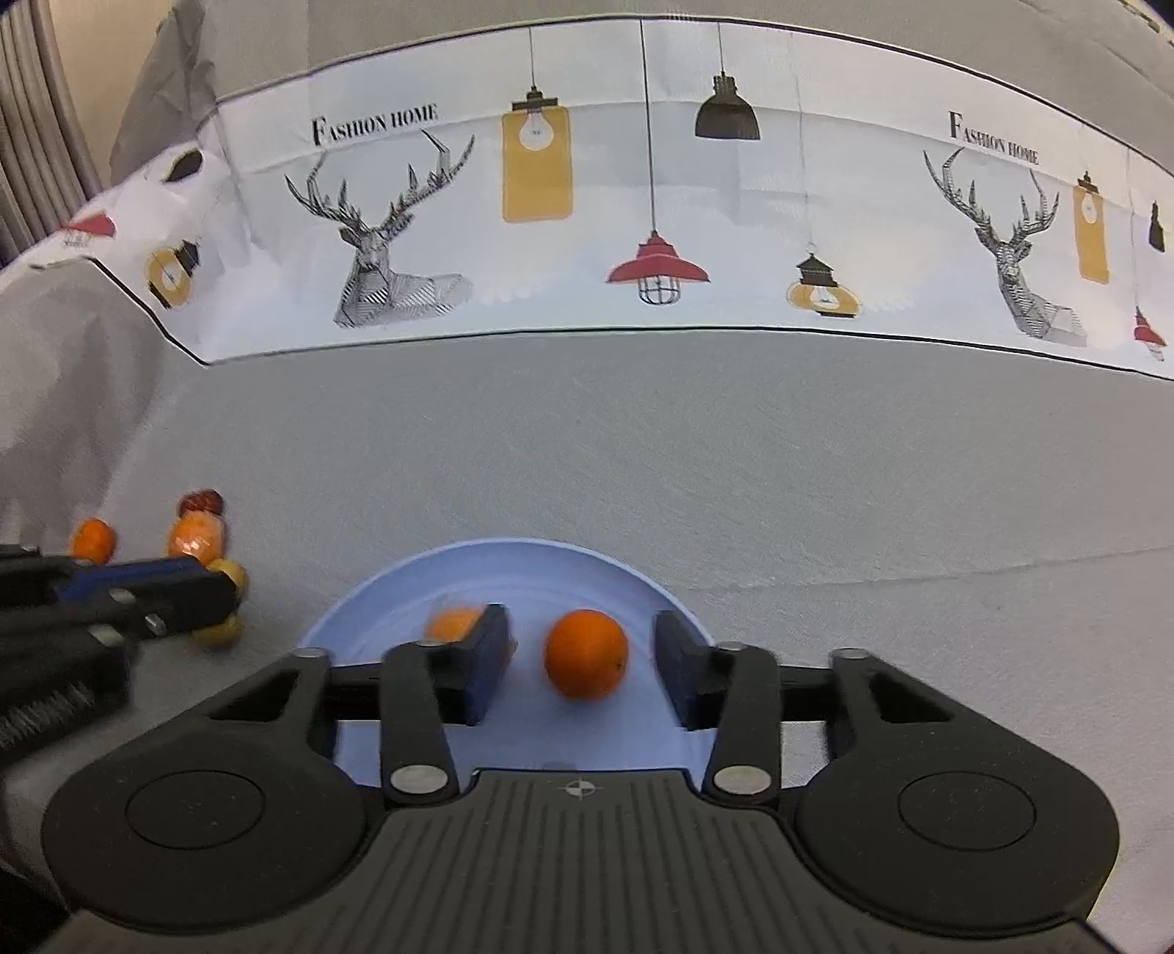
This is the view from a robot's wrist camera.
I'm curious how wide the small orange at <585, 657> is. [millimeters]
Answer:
34 millimeters
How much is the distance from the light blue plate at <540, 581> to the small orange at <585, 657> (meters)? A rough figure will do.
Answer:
0.05 meters
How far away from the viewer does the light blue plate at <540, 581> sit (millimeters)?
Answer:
249 millimeters
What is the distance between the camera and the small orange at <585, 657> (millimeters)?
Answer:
211 millimeters
